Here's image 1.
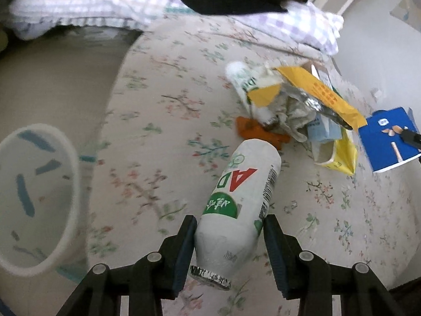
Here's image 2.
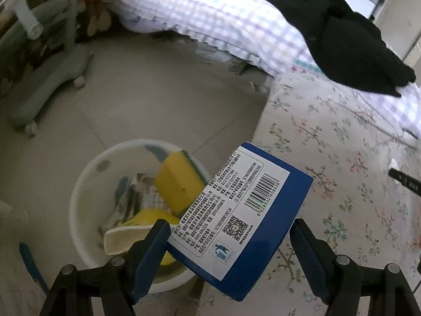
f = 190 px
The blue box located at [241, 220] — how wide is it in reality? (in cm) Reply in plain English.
From the image, the width of the blue box located at [241, 220] is estimated at 5.3 centimeters.
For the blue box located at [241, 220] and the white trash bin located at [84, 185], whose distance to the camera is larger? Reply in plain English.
Of the blue box located at [241, 220] and the white trash bin located at [84, 185], the one sitting further away is the white trash bin.
